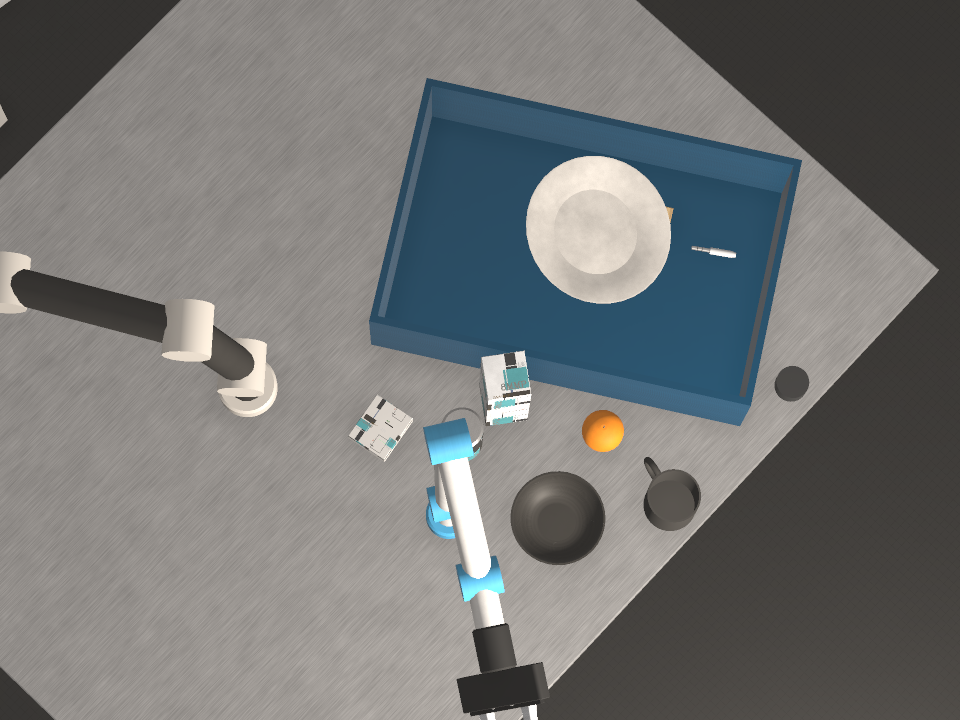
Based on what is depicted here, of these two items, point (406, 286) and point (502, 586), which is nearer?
point (502, 586)

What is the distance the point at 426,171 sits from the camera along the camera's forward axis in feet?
16.177

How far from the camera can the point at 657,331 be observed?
488.3cm

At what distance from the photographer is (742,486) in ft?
18.495

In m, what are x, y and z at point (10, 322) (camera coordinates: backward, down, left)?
(-4.872, -0.060, 0.747)

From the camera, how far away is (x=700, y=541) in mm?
5615

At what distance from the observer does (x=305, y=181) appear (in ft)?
16.166

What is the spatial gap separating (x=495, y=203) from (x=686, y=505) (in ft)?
1.887

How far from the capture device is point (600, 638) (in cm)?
557.6

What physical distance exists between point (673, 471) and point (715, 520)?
890 mm

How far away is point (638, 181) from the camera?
486.3 centimetres

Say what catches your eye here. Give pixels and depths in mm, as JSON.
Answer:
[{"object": "cap", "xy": [791, 383], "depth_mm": 4840}, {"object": "bowl", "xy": [557, 518], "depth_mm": 4817}]

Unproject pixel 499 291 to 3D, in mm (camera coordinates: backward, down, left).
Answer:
(-4892, -109, -31)

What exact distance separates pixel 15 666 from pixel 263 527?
44.0 centimetres

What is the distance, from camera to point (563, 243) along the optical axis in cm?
482.7

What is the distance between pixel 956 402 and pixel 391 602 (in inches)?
54.53

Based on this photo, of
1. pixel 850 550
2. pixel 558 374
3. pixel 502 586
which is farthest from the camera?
pixel 850 550

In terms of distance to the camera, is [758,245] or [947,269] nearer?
[758,245]
